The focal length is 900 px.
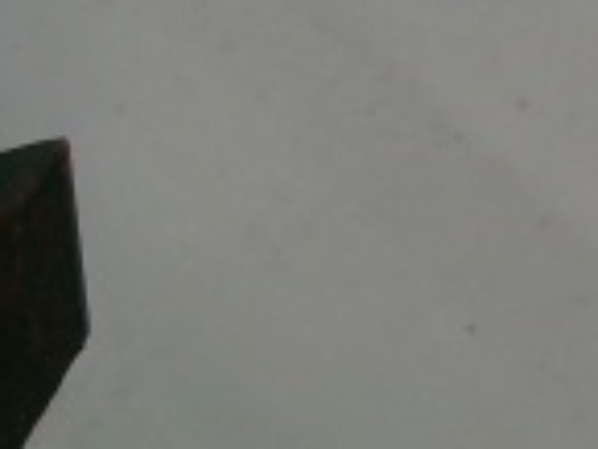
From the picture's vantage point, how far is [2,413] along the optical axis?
0.084 m

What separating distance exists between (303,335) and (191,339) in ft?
0.112

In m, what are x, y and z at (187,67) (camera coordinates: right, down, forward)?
(-0.036, -0.051, 0.292)

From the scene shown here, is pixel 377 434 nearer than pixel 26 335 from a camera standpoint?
No

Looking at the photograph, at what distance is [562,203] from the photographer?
0.869 feet

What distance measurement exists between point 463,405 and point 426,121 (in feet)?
0.281

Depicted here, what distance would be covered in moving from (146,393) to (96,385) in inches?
0.62

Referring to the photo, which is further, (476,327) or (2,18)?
(2,18)

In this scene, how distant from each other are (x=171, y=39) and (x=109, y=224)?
6.3 cm

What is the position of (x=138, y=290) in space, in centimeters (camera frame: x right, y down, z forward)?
(-4.9, 2.0, 28.7)

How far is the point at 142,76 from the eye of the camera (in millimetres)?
295

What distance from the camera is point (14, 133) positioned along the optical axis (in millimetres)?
301

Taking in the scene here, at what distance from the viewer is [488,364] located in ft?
0.867

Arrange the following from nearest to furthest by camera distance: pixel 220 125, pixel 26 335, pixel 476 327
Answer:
pixel 26 335 → pixel 476 327 → pixel 220 125

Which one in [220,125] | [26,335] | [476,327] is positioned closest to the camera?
[26,335]

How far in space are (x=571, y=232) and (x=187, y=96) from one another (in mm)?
128

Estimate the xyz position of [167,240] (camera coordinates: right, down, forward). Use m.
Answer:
(-0.040, 0.004, 0.287)

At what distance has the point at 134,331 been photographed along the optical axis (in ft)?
0.937

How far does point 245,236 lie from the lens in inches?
11.11

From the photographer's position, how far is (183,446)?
27.9cm

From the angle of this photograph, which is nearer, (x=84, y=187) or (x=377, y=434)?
(x=377, y=434)

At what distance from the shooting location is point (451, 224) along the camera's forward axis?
0.271 meters

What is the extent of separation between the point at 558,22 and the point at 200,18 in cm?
11.6
